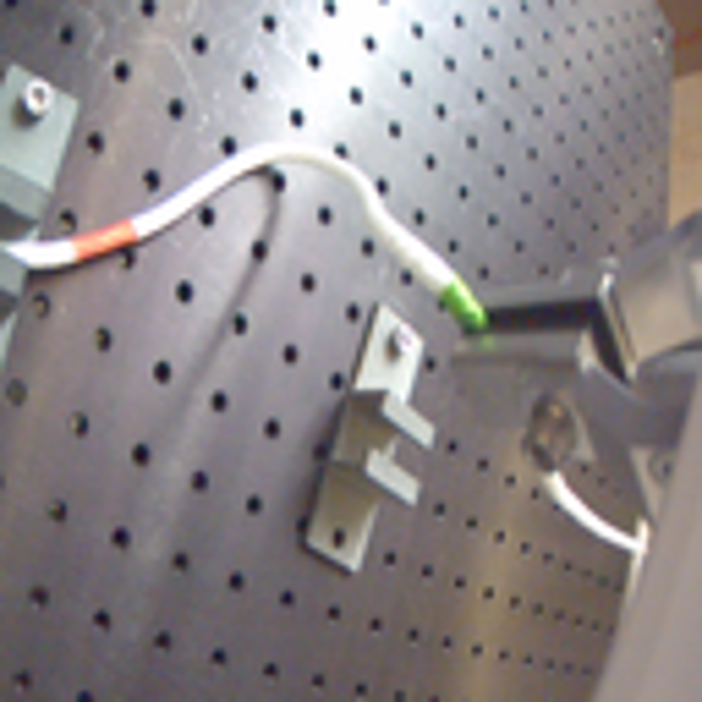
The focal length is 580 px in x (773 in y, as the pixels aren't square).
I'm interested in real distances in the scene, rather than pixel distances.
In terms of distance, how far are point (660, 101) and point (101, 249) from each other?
470 mm

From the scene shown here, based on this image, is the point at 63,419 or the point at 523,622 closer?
the point at 63,419

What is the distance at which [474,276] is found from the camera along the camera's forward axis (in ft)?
0.99

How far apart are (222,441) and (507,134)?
0.21 meters

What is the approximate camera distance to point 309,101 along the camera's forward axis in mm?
247

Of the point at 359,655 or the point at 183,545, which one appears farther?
the point at 359,655

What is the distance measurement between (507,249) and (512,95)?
2.91 inches

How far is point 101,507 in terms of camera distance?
0.634 feet

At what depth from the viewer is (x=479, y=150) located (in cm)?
30.9

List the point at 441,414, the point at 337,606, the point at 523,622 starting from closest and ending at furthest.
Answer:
the point at 337,606
the point at 441,414
the point at 523,622

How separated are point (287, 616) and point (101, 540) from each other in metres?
0.08

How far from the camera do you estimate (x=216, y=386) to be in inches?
8.68

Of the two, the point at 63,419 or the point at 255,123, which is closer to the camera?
the point at 63,419

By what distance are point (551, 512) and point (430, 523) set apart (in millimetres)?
103

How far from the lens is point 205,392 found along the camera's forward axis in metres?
0.22

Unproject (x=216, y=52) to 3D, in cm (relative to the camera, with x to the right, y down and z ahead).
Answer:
(-5.8, -9.4, 22.2)

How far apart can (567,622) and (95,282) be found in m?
0.32

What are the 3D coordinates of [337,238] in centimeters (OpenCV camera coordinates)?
(-0.8, -3.9, 25.4)

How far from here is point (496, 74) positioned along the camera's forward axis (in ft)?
1.05

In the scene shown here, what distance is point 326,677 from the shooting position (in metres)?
0.25

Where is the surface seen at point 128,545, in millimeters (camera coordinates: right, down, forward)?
(-85, 53, 199)

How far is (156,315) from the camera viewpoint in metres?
0.21

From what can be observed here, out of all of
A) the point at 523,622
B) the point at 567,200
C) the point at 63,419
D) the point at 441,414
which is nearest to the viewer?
the point at 63,419
